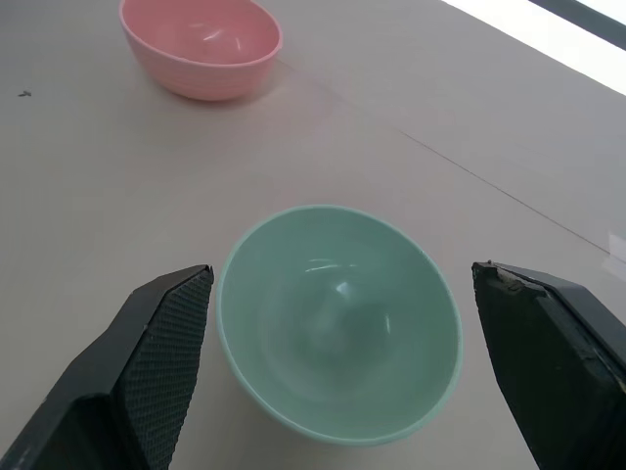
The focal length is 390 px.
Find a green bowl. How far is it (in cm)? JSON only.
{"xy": [336, 322], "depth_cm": 23.3}
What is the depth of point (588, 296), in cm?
7.1
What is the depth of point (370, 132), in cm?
37.9
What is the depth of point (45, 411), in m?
0.055
